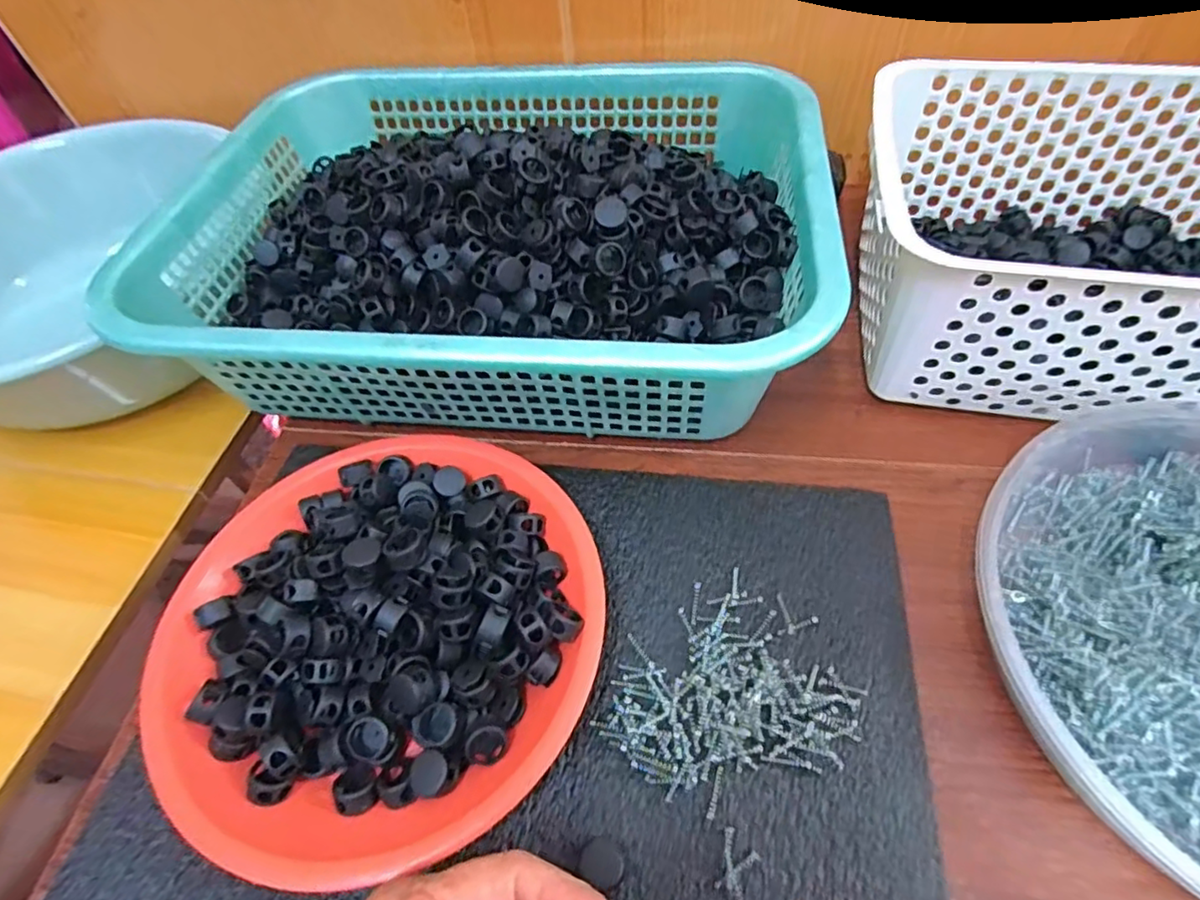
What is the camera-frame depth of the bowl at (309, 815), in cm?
27.6
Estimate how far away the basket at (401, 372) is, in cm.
39.0
